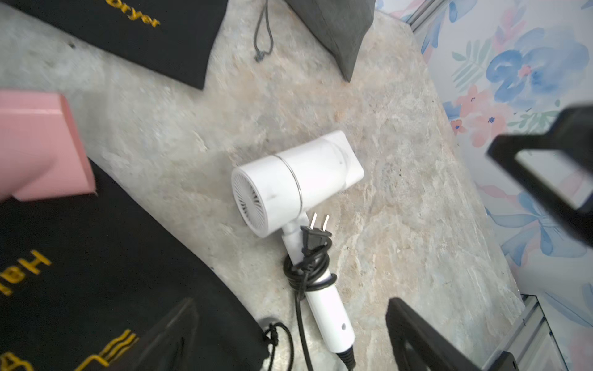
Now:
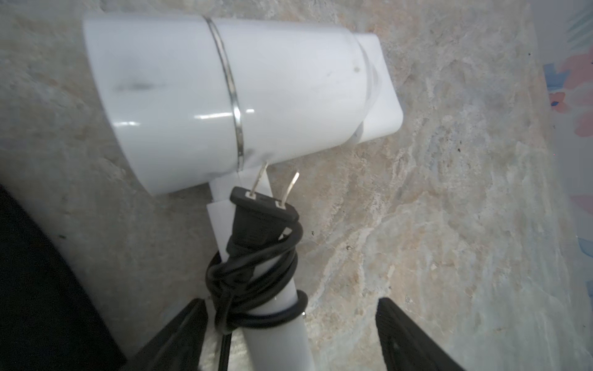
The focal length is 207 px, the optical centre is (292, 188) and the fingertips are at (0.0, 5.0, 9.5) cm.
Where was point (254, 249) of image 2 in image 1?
[314, 251]
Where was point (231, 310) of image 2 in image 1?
[306, 282]
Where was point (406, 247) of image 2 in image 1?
[380, 241]
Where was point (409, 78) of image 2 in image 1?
[362, 138]
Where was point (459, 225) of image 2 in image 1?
[408, 222]
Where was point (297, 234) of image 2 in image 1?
[329, 242]
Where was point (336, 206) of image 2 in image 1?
[336, 225]
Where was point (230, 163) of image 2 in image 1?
[296, 216]
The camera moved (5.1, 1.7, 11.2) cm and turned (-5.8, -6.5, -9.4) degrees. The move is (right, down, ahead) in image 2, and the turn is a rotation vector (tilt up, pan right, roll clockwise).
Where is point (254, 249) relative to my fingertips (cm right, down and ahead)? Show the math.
Same point in image 1: (314, 251)
Lens distortion: small
Corrected for the turn = (314, 251) rotated by (5.8, 6.5, 9.4) degrees = (328, 234)
Shift in x = 328 − 254 = 74 px
Pixels from centre = 328 − 292 = 36 px
Depth = (focal length × move right − pixels from centre × move ahead) ÷ shift = (207 × 5.1 − 36 × 11.2) ÷ 74 = (1055.7 − 403.2) ÷ 74 = 652.5 ÷ 74 = 8.8 cm
Right of the camera ≈ -1.6 cm
Down from the camera ≈ 2.4 cm
Offset = (right, down, depth) − fingertips = (-1.6, 2.4, 8.8) − (0.0, 5.0, 9.5) = (-1.6, -2.6, -0.7) cm
Is that point where the fingertips would close? no
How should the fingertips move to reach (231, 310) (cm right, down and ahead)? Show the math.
Same point in image 1: (306, 282)
Lens distortion: small
Corrected for the turn = (306, 282) rotated by (5.8, 6.5, 9.4) degrees = (315, 261)
Shift in x = 315 − 231 = 84 px
Pixels from centre = 315 − 292 = 23 px
Depth = (focal length × move right − pixels from centre × move ahead) ÷ shift = (207 × 5.1 − 23 × 11.2) ÷ 84 = (1055.7 − 257.6) ÷ 84 = 798.1 ÷ 84 = 9.5 cm
Right of the camera ≈ -2.8 cm
Down from the camera ≈ 5.2 cm
Offset = (right, down, depth) − fingertips = (-2.8, 5.2, 9.5) − (0.0, 5.0, 9.5) = (-2.8, 0.2, 0.0) cm
Is that point where the fingertips would close? maybe
